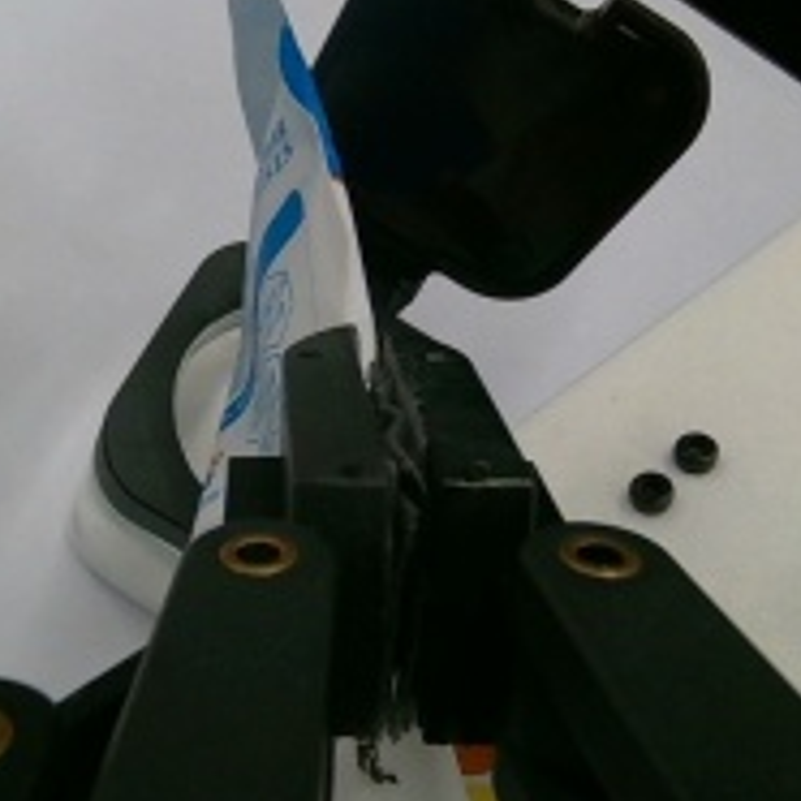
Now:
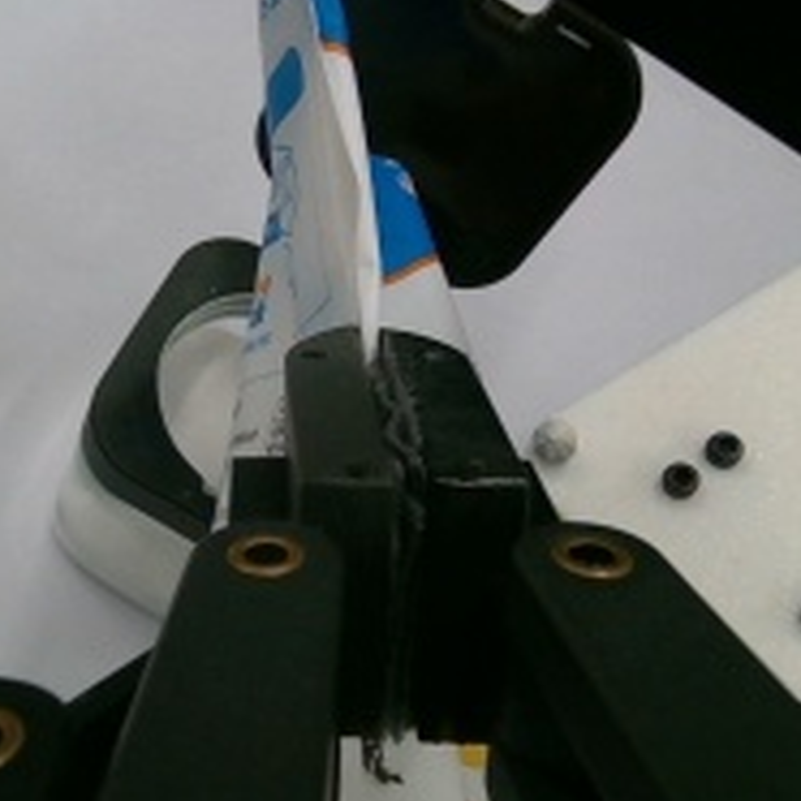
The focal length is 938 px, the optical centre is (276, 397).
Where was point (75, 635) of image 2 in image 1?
[89, 641]
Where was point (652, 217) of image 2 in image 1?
[708, 202]
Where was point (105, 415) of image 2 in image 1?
[119, 436]
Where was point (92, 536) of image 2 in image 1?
[108, 551]
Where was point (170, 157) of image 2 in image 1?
[199, 137]
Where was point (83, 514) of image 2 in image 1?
[99, 531]
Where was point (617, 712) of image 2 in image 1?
on the gripper
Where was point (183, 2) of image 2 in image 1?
out of view
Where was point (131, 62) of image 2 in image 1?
[160, 35]
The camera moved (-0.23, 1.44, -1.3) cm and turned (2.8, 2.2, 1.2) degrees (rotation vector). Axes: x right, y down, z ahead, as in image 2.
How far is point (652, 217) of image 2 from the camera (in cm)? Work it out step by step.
Same point in image 1: (708, 202)
Lens distortion: small
With the camera's turn undone = (708, 202) rotated by (-2.8, -2.2, -1.2) degrees = (658, 244)
Shift in y = 244 − 217 = 27 px
Pixels from centre = 244 − 397 = -153 px
Depth = (focal length × move down − pixels from centre × move ahead) ÷ shift = (938 × 1.44 − (-153) × (-1.3)) ÷ 27 = (1350.72 − 198.9) ÷ 27 = 1151.82 ÷ 27 = 42.7 cm
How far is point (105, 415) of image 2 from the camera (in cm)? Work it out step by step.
Same point in image 1: (119, 436)
Lens distortion: small
With the camera's turn undone = (119, 436) rotated by (-2.8, -2.2, -1.2) degrees = (82, 486)
Shift in y = 486 − 415 = 71 px
Pixels from centre = 486 − 397 = 89 px
Depth = (focal length × move down − pixels from centre × move ahead) ÷ shift = (938 × 1.44 − 89 × (-1.3)) ÷ 71 = (1350.72 − (-115.7)) ÷ 71 = 1466.42 ÷ 71 = 20.7 cm
